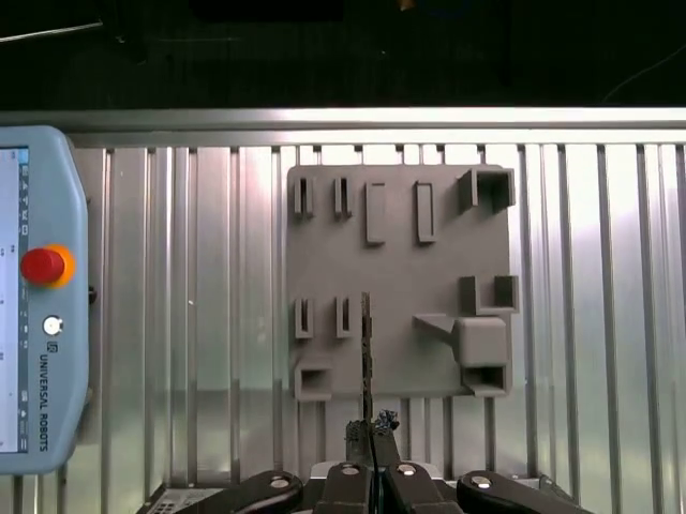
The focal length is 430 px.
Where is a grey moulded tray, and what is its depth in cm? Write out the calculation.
Position in the image: (413, 236)
Edges: (398, 166), (405, 395)
Span in the image = √((405 - 398)² + (395 - 166)²) = 229 px
Actual span ≈ 21.4 cm
Distance = focal length · actual span / span in the image = 430 · 21.4 / 229 = 40.2 cm
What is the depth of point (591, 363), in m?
0.402
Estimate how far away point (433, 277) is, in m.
0.395
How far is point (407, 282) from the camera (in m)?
0.395
